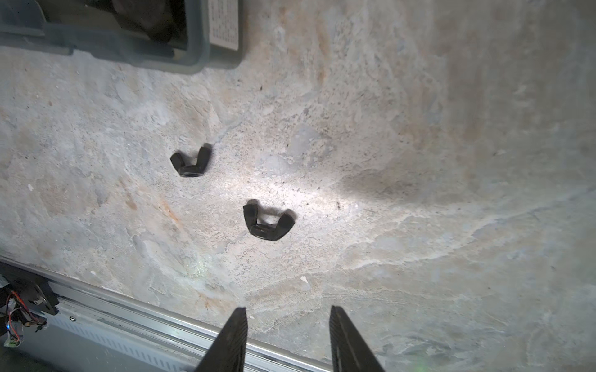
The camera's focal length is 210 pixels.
How much farther forward along the approach axis is the small black metal wing nut at (270, 233) than the fingertips?
7.2 centimetres
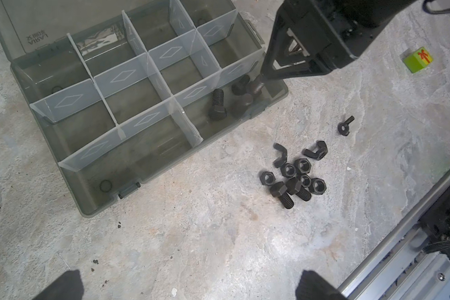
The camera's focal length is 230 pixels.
How much farther forward along the approach axis is the screw at (278, 189) than the fingertips?
19.0 centimetres
